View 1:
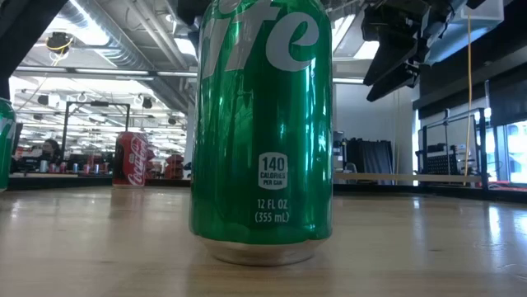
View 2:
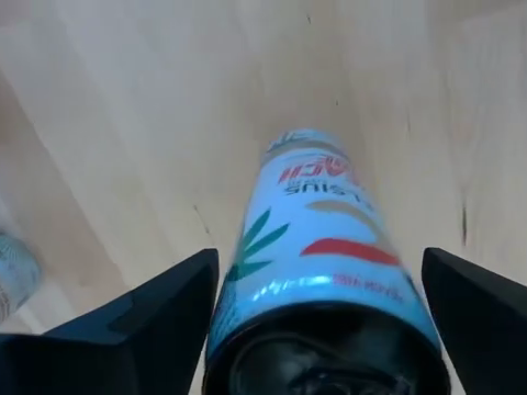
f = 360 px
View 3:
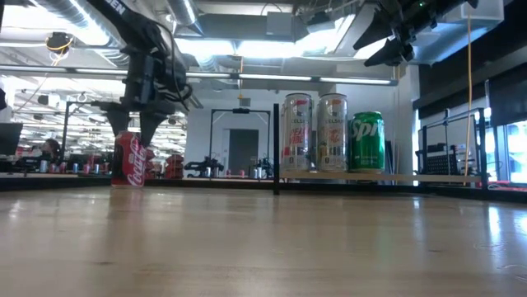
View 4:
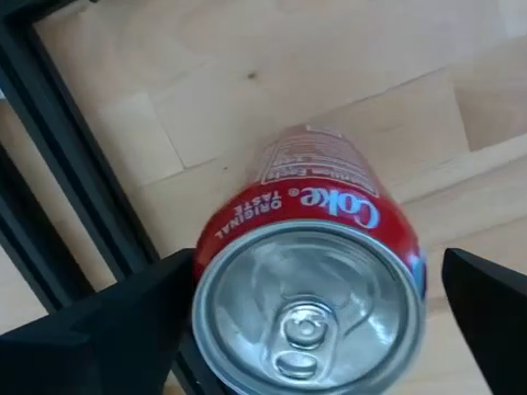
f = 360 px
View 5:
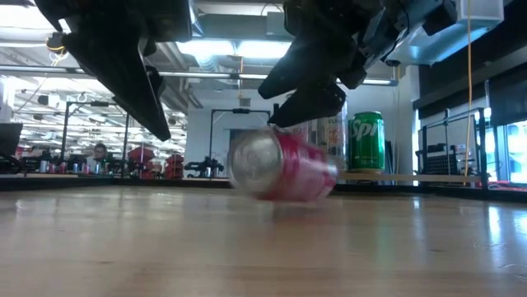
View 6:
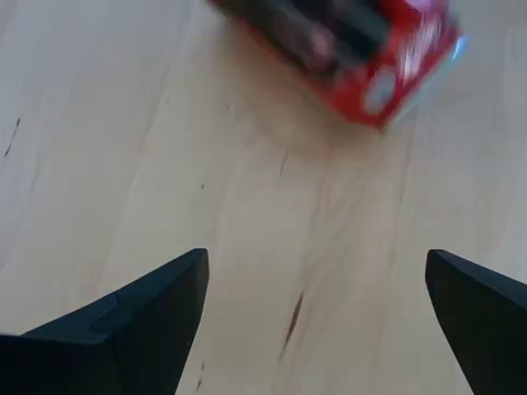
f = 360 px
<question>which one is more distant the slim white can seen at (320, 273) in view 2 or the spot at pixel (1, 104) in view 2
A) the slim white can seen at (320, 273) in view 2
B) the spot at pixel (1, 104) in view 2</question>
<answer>B</answer>
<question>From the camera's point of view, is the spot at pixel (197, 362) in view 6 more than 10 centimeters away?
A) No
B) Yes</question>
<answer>B</answer>
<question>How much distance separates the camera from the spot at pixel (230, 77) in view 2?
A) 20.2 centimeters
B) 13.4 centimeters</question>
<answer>A</answer>
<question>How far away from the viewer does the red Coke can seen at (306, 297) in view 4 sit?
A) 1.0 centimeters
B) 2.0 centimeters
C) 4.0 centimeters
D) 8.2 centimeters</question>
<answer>D</answer>
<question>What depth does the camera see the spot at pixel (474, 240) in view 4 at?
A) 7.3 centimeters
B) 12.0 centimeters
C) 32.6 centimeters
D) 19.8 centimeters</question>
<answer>D</answer>
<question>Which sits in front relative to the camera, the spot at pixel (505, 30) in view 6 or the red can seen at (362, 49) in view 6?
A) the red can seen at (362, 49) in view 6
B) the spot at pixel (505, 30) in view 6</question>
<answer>A</answer>
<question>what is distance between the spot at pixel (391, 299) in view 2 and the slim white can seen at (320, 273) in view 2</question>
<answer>1.6 centimeters.</answer>
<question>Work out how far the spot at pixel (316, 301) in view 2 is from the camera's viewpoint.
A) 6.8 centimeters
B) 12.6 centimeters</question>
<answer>A</answer>
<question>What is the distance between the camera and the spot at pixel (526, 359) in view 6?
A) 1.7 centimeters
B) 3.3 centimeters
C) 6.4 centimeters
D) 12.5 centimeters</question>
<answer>C</answer>
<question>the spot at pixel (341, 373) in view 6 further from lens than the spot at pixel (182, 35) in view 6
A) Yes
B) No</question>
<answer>B</answer>
